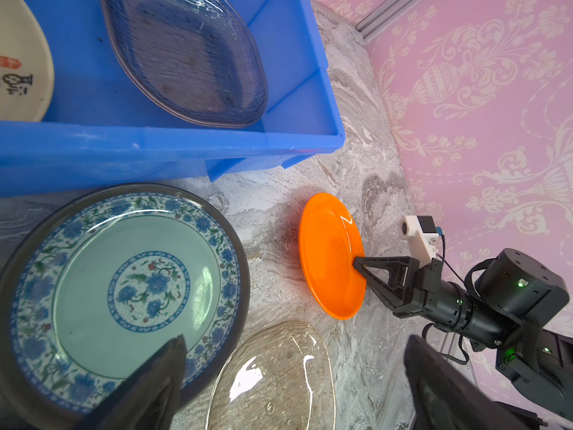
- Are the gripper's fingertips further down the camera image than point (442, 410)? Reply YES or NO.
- NO
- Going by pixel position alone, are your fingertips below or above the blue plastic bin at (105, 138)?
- Below
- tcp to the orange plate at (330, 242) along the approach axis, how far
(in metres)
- Roughly 0.221 metres
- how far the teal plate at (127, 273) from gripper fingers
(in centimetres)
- Roughly 14.2 centimetres
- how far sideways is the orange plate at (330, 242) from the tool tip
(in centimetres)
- Right: 4.9 centimetres
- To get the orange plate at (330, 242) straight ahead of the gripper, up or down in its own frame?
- Down
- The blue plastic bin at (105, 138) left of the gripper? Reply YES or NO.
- YES
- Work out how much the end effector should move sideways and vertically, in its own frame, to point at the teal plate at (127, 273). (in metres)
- Left: 0.120 metres and down: 0.027 metres
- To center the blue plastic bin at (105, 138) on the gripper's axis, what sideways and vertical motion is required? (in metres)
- Left: 0.077 metres and up: 0.069 metres
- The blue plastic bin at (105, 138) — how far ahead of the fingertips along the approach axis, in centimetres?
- Roughly 3.8 centimetres
